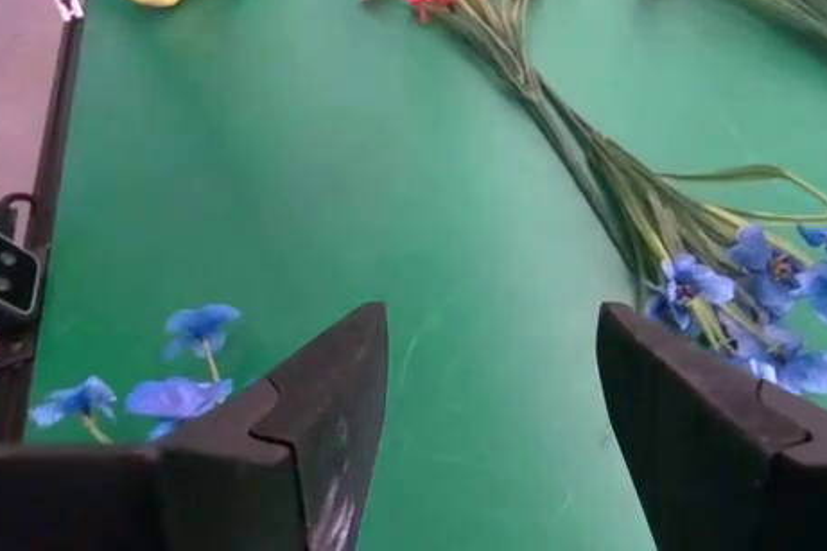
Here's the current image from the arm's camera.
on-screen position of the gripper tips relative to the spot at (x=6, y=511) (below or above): Above.
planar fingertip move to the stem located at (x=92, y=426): Left 17.4 cm / down 12.5 cm.
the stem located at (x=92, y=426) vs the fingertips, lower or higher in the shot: Lower.
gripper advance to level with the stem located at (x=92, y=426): 12.3 cm.
